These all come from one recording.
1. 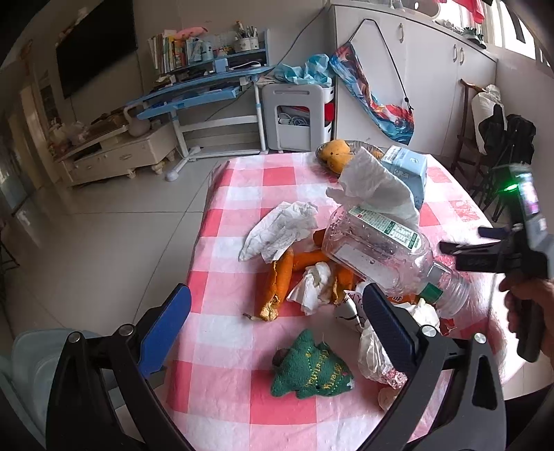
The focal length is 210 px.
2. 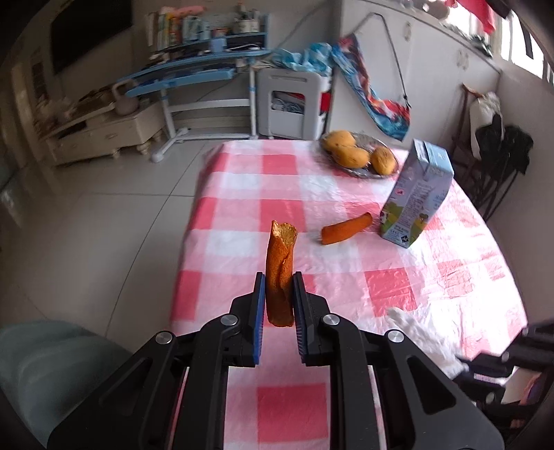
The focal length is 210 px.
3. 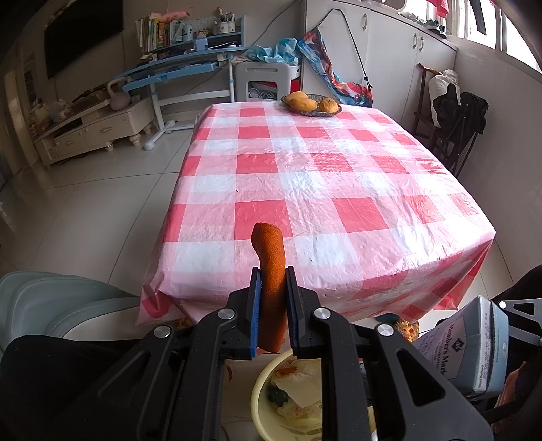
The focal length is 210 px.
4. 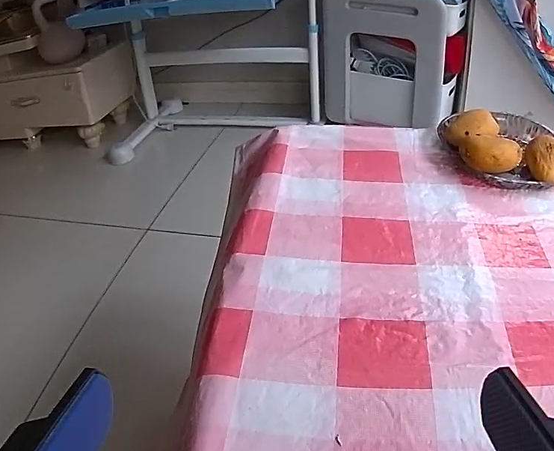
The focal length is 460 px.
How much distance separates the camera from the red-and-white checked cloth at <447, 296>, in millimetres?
approx. 298 mm
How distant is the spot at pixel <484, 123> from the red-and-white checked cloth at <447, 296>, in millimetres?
approx. 226 mm
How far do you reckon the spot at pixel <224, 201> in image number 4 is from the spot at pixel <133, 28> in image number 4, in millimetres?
approx. 689 mm
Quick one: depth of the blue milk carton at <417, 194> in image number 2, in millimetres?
approx. 184 mm
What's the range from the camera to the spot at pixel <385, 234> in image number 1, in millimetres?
approx. 171 mm
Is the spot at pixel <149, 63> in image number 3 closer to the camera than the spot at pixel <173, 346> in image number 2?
no
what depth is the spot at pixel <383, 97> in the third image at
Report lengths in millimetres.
approx. 1099 mm
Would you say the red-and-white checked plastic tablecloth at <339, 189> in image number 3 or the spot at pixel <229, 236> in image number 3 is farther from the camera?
the red-and-white checked plastic tablecloth at <339, 189> in image number 3
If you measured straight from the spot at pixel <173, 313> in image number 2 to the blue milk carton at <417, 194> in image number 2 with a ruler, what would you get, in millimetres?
approx. 267 mm
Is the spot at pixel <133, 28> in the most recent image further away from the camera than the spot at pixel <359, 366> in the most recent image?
yes
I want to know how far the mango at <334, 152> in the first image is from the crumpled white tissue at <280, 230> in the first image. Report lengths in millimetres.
approx. 199 mm
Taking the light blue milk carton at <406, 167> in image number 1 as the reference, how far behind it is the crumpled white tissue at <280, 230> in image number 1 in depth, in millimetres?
approx. 108 mm
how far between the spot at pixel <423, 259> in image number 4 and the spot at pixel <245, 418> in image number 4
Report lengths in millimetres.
approx. 177 mm
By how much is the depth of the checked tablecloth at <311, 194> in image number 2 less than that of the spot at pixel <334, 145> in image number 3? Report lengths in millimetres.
46 mm
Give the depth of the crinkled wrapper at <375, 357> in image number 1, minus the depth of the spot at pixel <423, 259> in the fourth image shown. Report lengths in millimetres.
-211 mm
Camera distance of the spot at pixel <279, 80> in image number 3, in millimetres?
approx. 1017 mm
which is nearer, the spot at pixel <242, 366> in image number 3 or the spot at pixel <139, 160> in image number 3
the spot at pixel <242, 366> in image number 3
